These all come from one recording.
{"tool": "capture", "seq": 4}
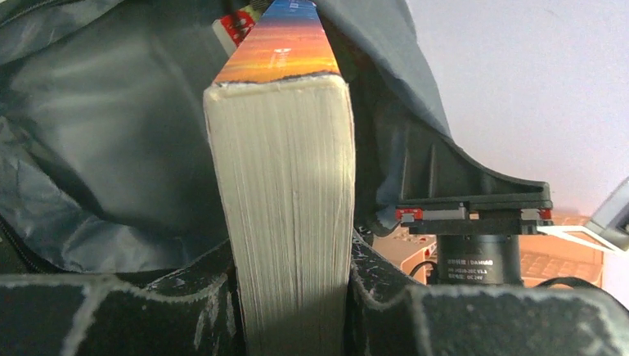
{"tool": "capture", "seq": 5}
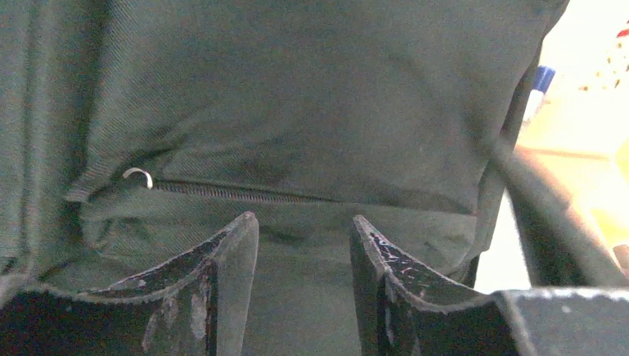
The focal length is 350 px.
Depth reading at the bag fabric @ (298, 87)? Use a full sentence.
The range from the camera to the bag fabric @ (298, 87) is 174 millimetres.

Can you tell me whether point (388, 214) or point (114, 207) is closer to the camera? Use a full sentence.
Of point (388, 214) and point (114, 207), the camera is closer to point (114, 207).

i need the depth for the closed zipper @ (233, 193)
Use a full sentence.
Seen from the camera, the closed zipper @ (233, 193) lies at a depth of 158 millimetres.

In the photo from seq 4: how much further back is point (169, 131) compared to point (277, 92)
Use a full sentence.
Relative to the camera, point (169, 131) is deeper than point (277, 92) by 259 millimetres.

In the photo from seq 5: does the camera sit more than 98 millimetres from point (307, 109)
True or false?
True.

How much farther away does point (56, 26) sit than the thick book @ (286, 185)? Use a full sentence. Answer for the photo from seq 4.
The additional distance from the camera to point (56, 26), beyond the thick book @ (286, 185), is 185 millimetres.

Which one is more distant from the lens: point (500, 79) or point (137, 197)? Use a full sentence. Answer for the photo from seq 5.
Of the two, point (500, 79) and point (137, 197), the farther is point (500, 79).

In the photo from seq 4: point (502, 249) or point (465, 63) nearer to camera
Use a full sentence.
Between point (502, 249) and point (465, 63), the one closer to the camera is point (502, 249).

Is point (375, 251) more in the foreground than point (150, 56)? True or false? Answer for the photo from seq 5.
True.

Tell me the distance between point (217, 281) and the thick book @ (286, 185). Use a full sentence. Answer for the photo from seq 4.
Point (217, 281) and the thick book @ (286, 185) sit about 28 millimetres from each other.

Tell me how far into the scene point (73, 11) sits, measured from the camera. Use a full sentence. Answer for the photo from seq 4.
Seen from the camera, point (73, 11) lies at a depth of 259 millimetres.

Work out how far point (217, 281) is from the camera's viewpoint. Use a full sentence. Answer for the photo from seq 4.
From the lens, point (217, 281) is about 77 millimetres away.

